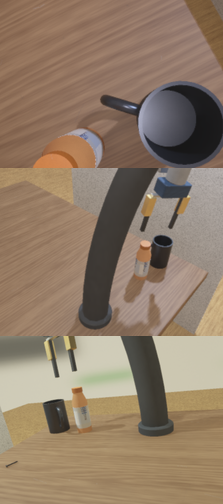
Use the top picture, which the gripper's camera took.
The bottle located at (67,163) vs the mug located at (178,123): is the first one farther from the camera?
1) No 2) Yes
1
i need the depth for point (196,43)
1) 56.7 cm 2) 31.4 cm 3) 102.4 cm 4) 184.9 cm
2
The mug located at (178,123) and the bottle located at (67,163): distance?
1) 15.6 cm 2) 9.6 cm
1
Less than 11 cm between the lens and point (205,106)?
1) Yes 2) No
2
